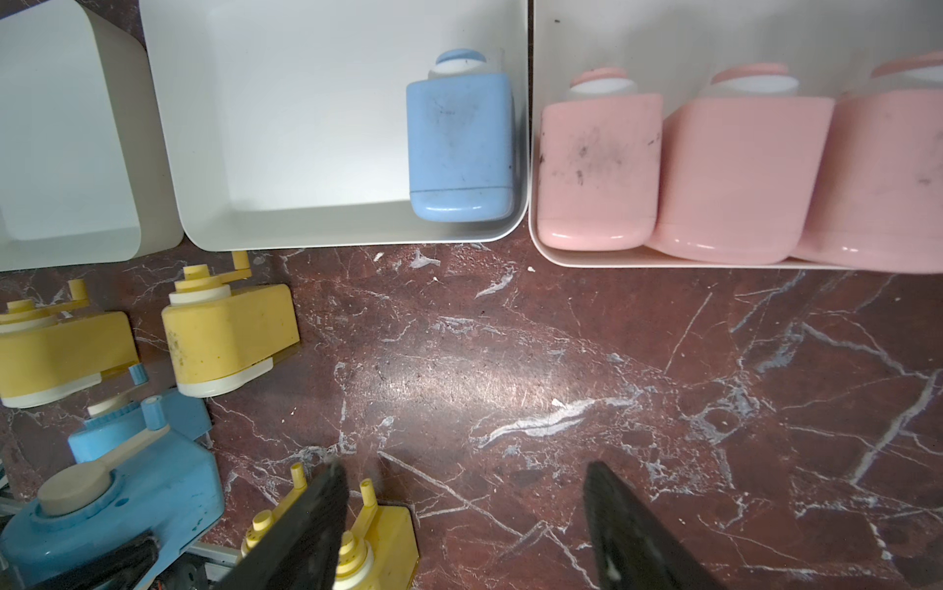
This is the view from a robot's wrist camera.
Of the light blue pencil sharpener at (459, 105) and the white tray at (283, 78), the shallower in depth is the light blue pencil sharpener.
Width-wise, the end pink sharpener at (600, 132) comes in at 5.2 cm.
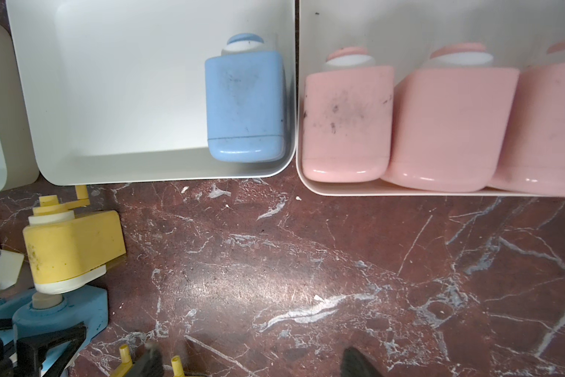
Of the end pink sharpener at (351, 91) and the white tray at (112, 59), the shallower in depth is the end pink sharpener.
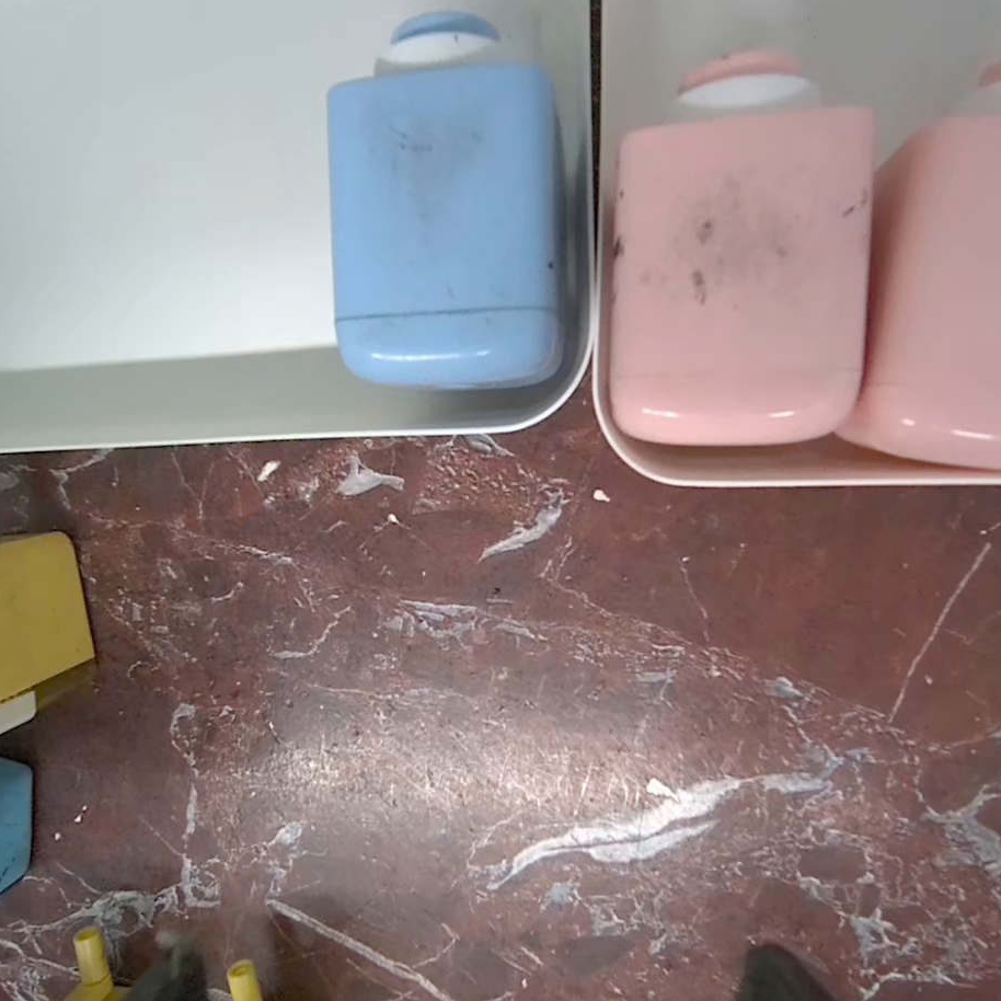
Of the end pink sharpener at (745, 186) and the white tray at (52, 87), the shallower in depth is the end pink sharpener.
